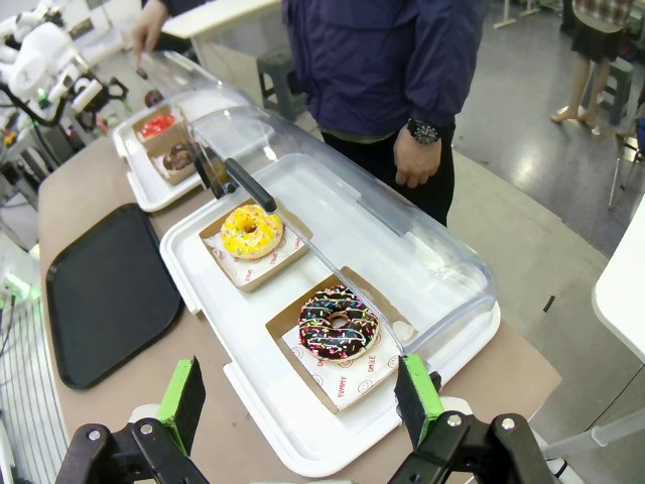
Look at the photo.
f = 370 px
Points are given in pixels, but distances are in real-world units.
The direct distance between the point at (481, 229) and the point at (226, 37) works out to 131 cm.
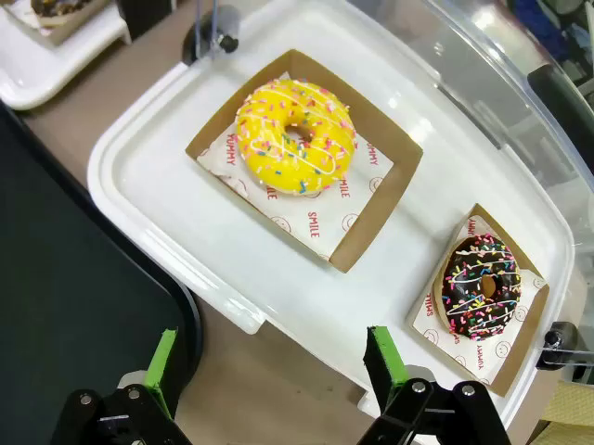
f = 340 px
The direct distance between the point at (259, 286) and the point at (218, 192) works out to 8 cm.
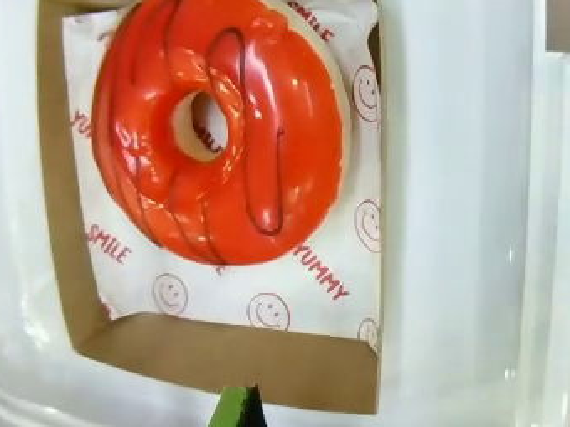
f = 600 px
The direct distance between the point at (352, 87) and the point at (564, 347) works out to 10 cm.
